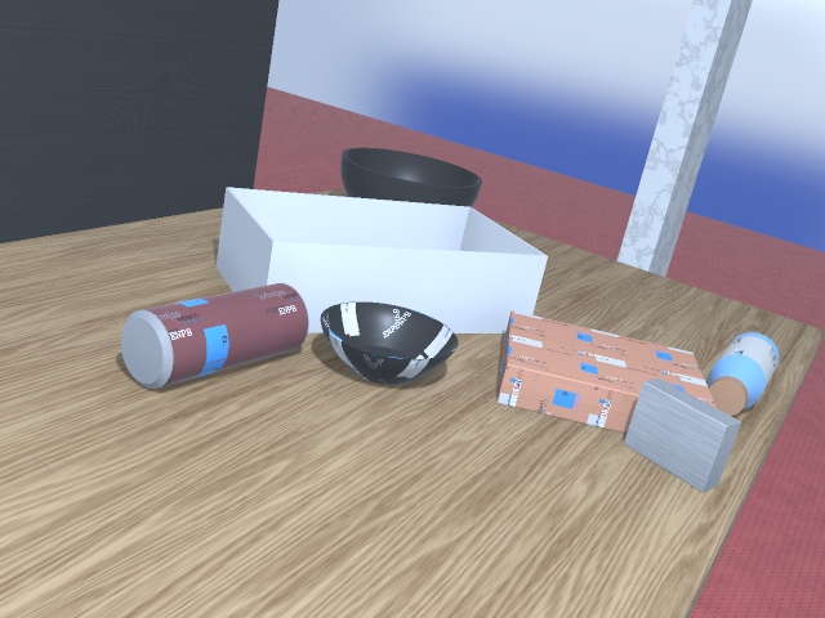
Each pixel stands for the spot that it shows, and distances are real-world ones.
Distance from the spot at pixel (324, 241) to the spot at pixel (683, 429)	40.4 cm
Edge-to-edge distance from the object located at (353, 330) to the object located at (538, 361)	3.9 cm
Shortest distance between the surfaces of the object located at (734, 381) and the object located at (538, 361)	0.5 cm
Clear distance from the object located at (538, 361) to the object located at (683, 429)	0.4 cm
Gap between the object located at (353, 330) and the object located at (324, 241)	1.6 cm
